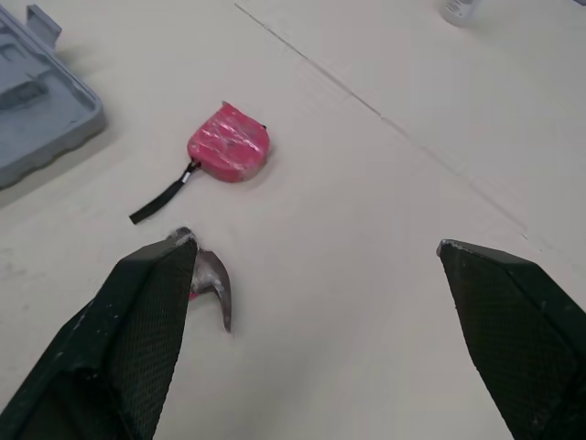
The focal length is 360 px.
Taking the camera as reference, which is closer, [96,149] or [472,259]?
[472,259]

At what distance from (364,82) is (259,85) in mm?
105

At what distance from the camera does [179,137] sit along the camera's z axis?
291 mm

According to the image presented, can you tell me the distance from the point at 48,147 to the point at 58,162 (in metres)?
0.015

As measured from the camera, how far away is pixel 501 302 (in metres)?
0.074

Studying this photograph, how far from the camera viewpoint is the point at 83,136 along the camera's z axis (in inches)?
10.50

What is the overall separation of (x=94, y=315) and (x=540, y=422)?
81mm

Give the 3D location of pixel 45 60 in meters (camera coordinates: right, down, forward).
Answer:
(-0.204, -0.133, 0.289)

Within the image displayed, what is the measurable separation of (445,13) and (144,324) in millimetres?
498

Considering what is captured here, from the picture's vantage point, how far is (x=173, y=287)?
0.082 metres

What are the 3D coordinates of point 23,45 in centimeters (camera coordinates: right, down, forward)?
(-22.7, -14.9, 29.6)

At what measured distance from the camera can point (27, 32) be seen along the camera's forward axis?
11.51 inches

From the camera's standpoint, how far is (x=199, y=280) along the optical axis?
0.229 meters

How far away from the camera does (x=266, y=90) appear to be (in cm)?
32.8

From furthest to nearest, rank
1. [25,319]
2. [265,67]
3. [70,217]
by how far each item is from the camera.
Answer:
1. [265,67]
2. [70,217]
3. [25,319]

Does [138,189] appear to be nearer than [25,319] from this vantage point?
No

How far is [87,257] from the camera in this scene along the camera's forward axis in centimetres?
23.6

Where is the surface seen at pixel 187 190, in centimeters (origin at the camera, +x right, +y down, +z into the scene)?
(-8.1, -2.5, 27.0)

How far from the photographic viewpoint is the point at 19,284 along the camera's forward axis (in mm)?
223

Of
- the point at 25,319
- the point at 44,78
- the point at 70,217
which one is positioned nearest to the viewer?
the point at 25,319

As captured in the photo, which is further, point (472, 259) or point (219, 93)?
point (219, 93)

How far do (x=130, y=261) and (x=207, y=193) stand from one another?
20.3cm
